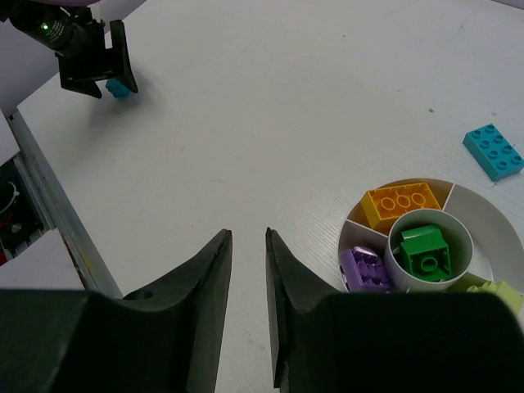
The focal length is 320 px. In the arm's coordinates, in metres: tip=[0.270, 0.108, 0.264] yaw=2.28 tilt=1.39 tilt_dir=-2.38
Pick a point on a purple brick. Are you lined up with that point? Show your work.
Purple brick: at (363, 269)
Where the gripper would land if lowered vertically: (313, 317)
Offset right in the image ≈ 0.056 m
Offset up in the image ≈ 0.023 m
Image right, in the arm's axes = (cos(yaw), sin(yaw)) = (cos(2.28), sin(2.28)) = (-0.651, 0.759)
Image up, in the arm's axes = (-sin(yaw), cos(yaw)) = (-0.759, -0.651)
Move = offset right · image right + offset up · image up = 0.056 · (-0.651, 0.759) + 0.023 · (-0.759, -0.651) = (-0.054, 0.028) m
New position = tip + move = (0.270, 0.108) + (-0.054, 0.028) = (0.216, 0.136) m
Distance to move = √((-0.054)² + 0.028²) = 0.061 m
Lined up (within 0.02 m)? 0.061 ≥ 0.02, so no
